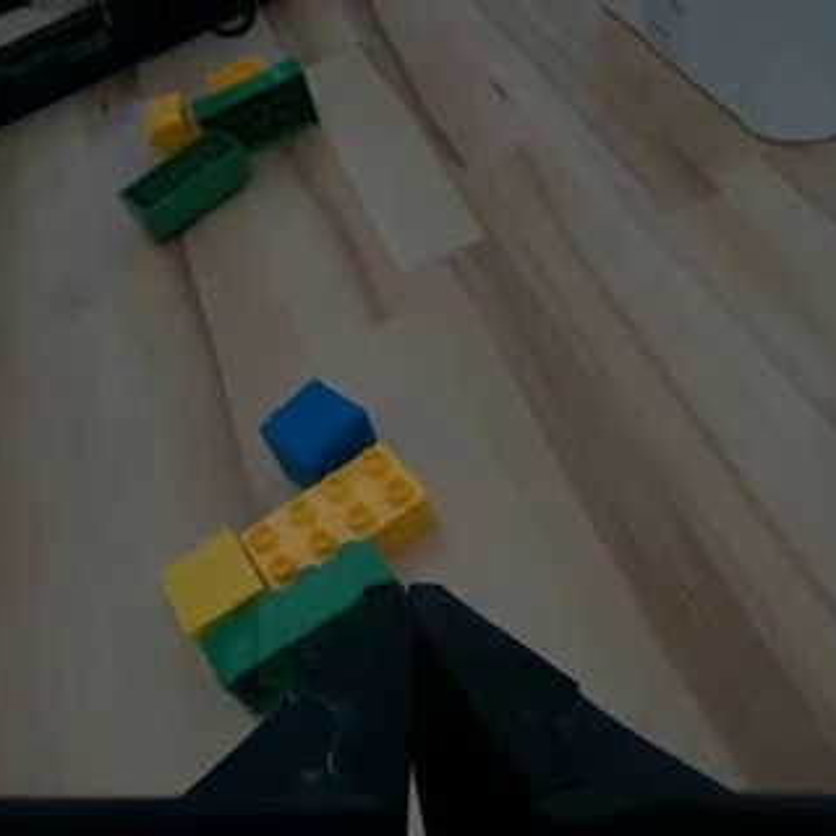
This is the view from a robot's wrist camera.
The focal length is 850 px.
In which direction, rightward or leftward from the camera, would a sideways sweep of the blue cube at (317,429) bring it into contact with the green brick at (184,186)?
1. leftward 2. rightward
1
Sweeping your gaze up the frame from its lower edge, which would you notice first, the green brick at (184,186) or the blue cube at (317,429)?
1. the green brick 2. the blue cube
2
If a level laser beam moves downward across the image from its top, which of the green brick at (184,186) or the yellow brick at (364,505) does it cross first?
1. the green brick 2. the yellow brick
1
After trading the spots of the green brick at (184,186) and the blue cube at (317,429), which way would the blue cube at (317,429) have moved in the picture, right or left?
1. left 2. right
1
